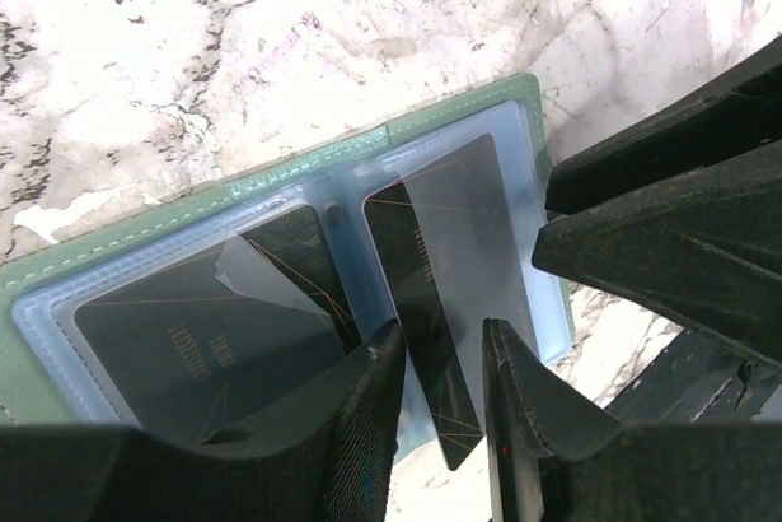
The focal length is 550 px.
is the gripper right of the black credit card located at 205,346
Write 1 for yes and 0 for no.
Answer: 1
